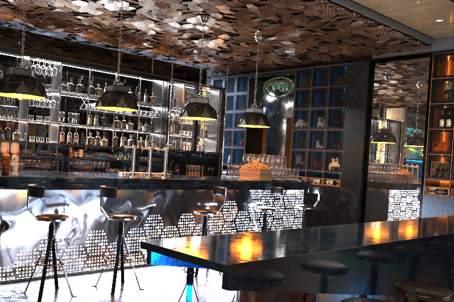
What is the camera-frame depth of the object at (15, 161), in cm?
559.1
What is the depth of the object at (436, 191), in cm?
864.5
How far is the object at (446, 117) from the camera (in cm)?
886.8
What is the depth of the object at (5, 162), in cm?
564.9
